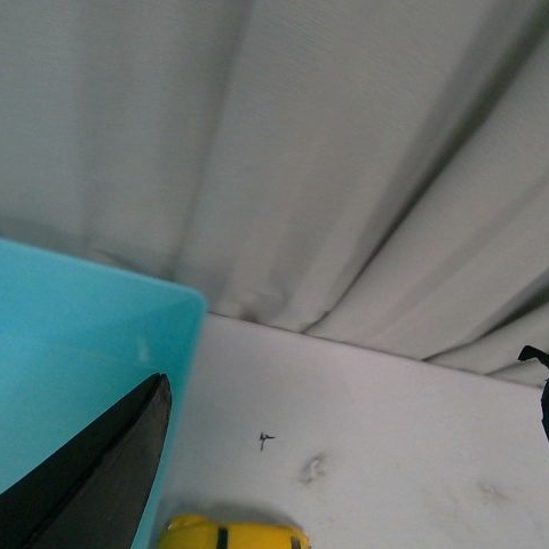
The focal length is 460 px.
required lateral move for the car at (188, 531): Left
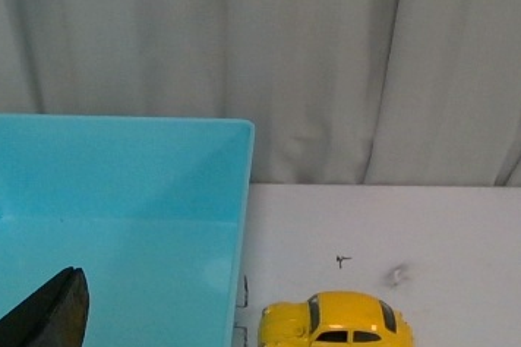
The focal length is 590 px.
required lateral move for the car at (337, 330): Right
